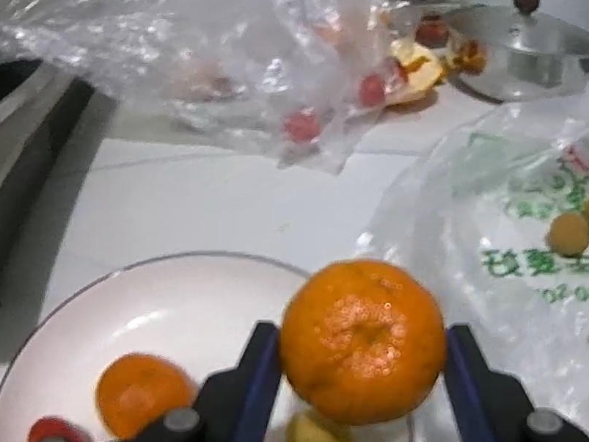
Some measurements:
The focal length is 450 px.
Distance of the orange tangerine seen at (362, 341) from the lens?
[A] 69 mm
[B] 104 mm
B
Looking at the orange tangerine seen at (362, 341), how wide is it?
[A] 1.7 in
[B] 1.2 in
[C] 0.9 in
A
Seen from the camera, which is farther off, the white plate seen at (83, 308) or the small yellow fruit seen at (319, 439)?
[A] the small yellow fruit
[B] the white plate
B
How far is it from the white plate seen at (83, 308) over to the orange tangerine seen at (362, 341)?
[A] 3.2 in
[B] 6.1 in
B
